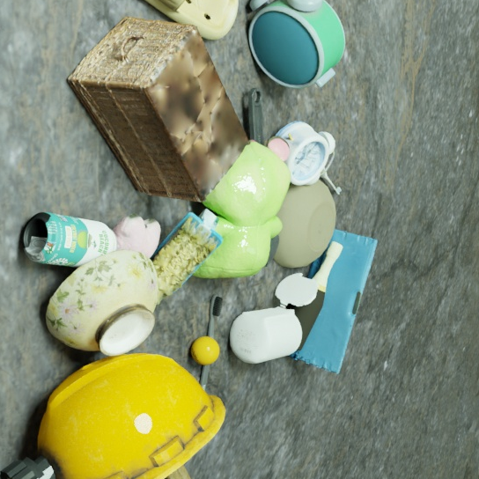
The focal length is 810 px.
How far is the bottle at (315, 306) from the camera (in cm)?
131.2
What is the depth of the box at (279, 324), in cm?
124.0
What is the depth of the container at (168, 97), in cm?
92.9
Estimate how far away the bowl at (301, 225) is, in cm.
128.1
